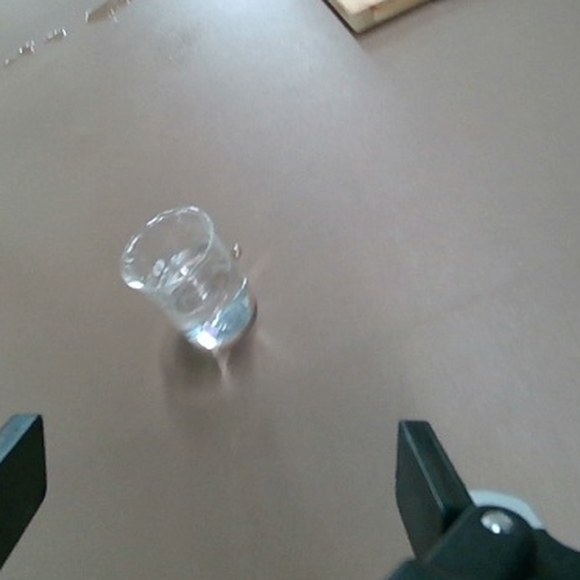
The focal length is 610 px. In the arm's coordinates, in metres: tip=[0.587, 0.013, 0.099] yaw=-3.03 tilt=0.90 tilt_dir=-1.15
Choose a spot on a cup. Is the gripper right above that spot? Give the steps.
Cup: pixel (190, 303)
Where the gripper would land: (334, 525)
Error right in the picture ≈ -0.050 m
Error up in the picture ≈ 0.094 m
Picture right, in the arm's axes = (cos(yaw), sin(yaw)) = (cos(-3.03), sin(-3.03)) = (-0.994, -0.111)
Picture up, in the arm's axes = (-sin(yaw), cos(yaw)) = (0.111, -0.994)
Move = error right × picture right + error up × picture up = -0.050 × (-0.994, -0.111) + 0.094 × (0.111, -0.994) = (0.060, -0.088) m
New position = tip + move = (0.587, 0.013) + (0.060, -0.088) = (0.647, -0.075) m
Length of the move = √(0.060² + (-0.088)²) = 0.107 m
Lined up (within 0.02 m)? 0.107 ≥ 0.02, so no
